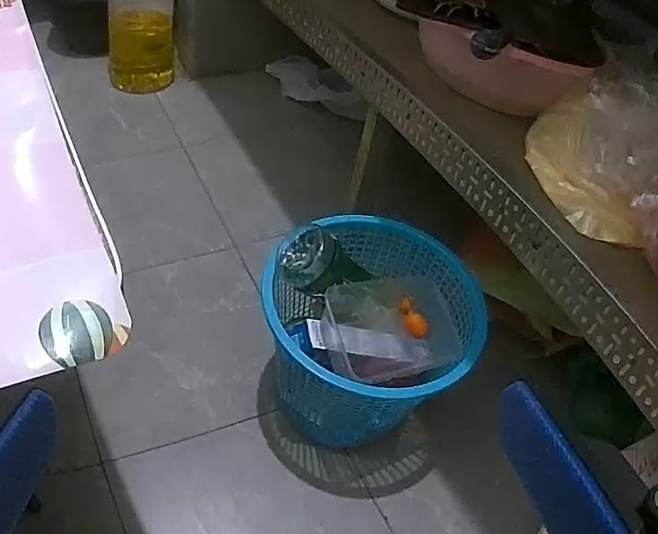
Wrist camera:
(1) Need depth of the surface at (480, 167) from the camera.
A) 51.9 inches B) 33.6 inches C) 21.7 inches D) 14.0 inches
Solution: C
(2) How far is it from the surface at (89, 394) over to the surface at (480, 167)?
A) 22.4 inches B) 15.6 inches C) 10.9 inches
Solution: A
(3) Relative to the camera, is the surface at (642, 136) farther off than the surface at (231, 73)?
A) No B) Yes
Solution: A
(4) I'm checking: the surface at (141, 9) further than 70 inches from the camera?
A) Yes B) No
Solution: B
(5) what is distance of the surface at (189, 319) to the camera
A) 137.9 inches B) 15.0 inches C) 31.4 inches D) 65.7 inches
Solution: C
(6) Distance of the surface at (231, 73) relative to the surface at (17, 211)?
A) 22.9 inches B) 45.5 inches C) 11.5 inches
Solution: B
(7) Estimate the depth separation of the surface at (89, 394) relative to the surface at (17, 211).
A) 17.3 inches B) 3.1 inches C) 9.7 inches D) 5.5 inches
Solution: A
